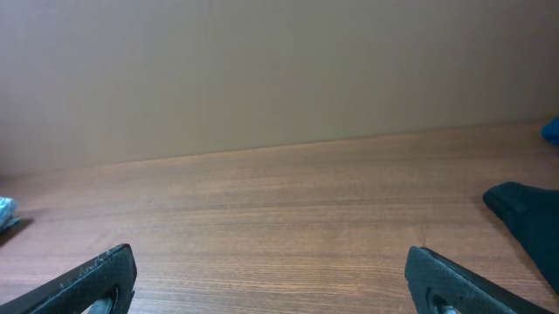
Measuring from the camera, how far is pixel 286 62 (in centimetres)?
55.5

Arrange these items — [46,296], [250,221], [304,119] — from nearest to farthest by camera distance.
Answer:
1. [46,296]
2. [250,221]
3. [304,119]

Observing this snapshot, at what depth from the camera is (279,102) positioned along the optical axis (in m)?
0.598

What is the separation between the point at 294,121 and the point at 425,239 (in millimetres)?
361

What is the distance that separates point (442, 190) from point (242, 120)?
1.346 feet

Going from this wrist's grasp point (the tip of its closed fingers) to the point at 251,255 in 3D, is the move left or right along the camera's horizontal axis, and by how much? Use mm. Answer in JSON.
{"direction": "left", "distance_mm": 32}

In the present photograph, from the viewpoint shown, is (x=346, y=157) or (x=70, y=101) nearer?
(x=346, y=157)

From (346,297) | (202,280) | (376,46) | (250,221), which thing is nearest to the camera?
(346,297)

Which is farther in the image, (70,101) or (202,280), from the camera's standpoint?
(70,101)

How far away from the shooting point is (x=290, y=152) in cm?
60.7

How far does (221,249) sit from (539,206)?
0.372 meters

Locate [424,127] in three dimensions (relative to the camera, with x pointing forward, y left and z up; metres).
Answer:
(0.576, -0.300, 0.058)

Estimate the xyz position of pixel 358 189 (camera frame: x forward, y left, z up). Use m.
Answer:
(0.439, -0.126, -0.052)

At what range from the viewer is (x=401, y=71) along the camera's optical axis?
52.9 centimetres

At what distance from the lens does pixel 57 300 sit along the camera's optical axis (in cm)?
6.1

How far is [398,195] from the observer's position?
40.6 cm

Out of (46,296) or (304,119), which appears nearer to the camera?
(46,296)

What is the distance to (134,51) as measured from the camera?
1.949 ft

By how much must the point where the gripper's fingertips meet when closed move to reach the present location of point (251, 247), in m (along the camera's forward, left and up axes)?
(0.276, 0.032, -0.085)

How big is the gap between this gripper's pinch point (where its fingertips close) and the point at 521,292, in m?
0.283

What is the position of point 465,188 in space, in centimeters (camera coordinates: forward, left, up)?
(39.1, -26.3, -4.6)

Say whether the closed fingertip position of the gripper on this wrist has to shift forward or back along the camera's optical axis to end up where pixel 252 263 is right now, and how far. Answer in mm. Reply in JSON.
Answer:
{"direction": "forward", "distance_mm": 250}

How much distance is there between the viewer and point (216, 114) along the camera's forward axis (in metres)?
0.636

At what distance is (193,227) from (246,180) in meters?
0.140

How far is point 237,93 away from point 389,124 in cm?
32.4

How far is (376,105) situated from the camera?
1.865ft

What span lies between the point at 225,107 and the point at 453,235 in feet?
1.572
